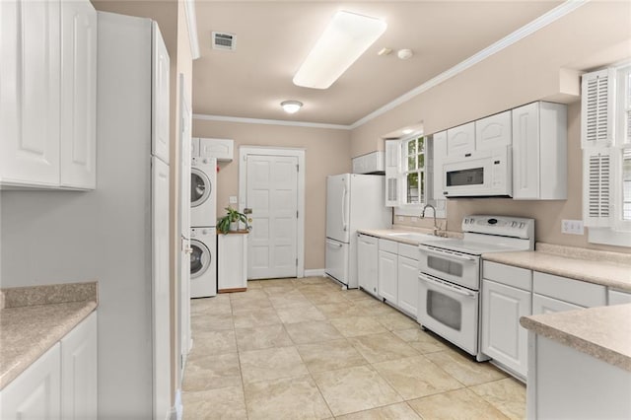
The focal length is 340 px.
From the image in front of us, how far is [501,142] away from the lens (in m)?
2.88

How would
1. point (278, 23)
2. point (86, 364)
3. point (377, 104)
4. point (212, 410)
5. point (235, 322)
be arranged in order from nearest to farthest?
point (86, 364), point (212, 410), point (278, 23), point (235, 322), point (377, 104)

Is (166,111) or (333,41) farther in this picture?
(333,41)

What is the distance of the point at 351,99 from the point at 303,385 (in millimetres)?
3481

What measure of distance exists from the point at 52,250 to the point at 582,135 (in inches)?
128

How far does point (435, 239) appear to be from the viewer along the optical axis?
12.3 feet

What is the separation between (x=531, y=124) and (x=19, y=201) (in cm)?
319

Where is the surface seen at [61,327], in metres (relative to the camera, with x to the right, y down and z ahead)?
(-0.84, 0.39, 1.11)

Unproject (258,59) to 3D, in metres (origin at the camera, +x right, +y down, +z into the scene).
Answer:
(-0.56, -1.48, 3.33)

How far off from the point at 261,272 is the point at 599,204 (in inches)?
178

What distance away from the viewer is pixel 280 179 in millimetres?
5742

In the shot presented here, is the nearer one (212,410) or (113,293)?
(113,293)

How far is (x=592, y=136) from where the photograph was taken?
2.38 metres

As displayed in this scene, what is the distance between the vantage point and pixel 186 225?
8.98ft

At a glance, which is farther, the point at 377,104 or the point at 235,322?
the point at 377,104

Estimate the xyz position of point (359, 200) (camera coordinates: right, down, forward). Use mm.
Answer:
(651, -139, 5020)

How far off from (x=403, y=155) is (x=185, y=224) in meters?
3.39

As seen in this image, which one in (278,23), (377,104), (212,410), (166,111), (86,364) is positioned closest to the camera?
(86,364)

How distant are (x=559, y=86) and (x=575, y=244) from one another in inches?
46.0

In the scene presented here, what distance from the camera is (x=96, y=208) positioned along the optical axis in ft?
4.65

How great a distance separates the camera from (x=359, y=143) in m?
5.76

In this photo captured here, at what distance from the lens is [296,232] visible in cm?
584

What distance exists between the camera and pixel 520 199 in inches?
110
